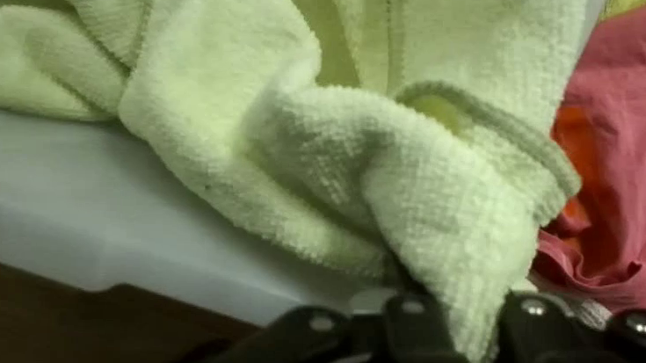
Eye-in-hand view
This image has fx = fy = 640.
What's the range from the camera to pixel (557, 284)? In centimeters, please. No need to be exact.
47 cm

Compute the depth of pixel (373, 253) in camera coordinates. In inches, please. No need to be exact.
6 in

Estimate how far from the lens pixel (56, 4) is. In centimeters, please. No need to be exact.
22 cm

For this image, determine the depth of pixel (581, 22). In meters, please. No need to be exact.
0.16 m

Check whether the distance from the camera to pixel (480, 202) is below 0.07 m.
Nope

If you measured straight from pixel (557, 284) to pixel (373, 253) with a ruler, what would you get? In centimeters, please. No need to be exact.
36 cm

